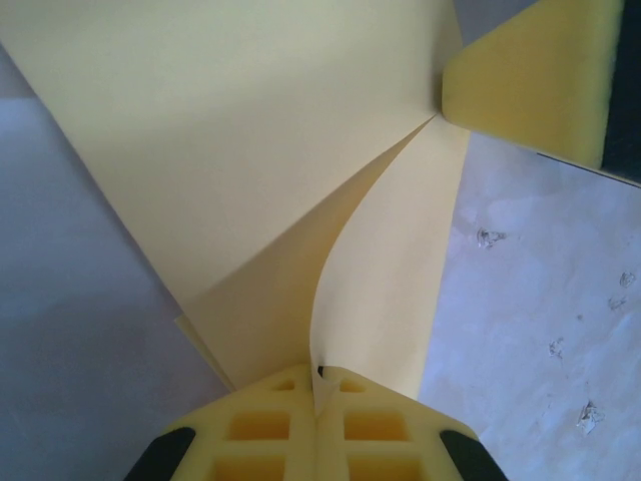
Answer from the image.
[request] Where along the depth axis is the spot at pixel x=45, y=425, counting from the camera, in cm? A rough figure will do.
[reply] 7
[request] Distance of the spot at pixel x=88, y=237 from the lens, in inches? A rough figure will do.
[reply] 3
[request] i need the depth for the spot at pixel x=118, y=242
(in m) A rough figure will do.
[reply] 0.07
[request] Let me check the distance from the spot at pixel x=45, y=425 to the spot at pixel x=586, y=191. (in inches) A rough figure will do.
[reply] 7
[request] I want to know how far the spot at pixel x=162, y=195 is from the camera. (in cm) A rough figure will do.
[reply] 8
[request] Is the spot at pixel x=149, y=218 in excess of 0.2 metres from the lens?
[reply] no
